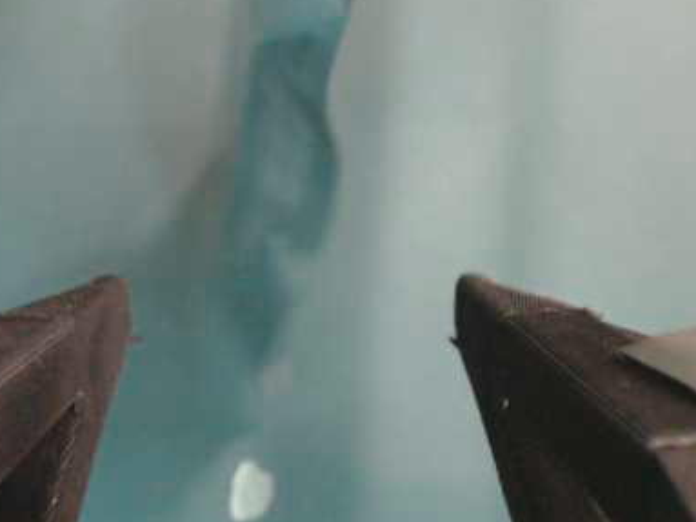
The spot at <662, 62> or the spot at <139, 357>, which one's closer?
spot at <139, 357>
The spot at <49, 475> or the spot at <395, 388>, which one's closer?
spot at <49, 475>
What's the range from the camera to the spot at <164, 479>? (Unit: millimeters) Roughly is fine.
334
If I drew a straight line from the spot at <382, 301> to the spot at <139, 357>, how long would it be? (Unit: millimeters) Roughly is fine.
82
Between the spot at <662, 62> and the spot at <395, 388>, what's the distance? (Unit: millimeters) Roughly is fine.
194
